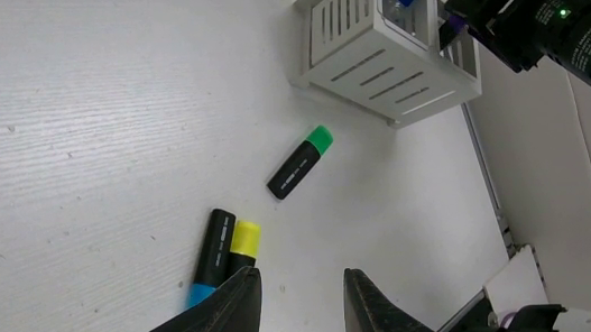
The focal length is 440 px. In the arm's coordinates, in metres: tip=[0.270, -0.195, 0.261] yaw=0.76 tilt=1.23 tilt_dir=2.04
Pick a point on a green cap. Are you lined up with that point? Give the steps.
Green cap: pixel (321, 138)
Going straight down, the gripper lands at: (105, 309)
Error right in the picture: about 0.201 m
Error up in the picture: about 0.195 m
Picture right, in the arm's axes = (cos(yaw), sin(yaw)) = (cos(0.76), sin(0.76)) = (0.725, 0.689)
Picture up, in the arm's axes = (-sin(yaw), cos(yaw)) = (-0.689, 0.725)
Move = error right * picture right + error up * picture up = 0.201 * (0.725, 0.689) + 0.195 * (-0.689, 0.725) = (0.011, 0.280) m
New position = tip + move = (0.270, -0.195) + (0.011, 0.280) = (0.281, 0.085) m
Length of the move = sqrt(0.011^2 + 0.280^2) = 0.280 m
Lined up (within 0.02 m)? 0.280 >= 0.02, so no
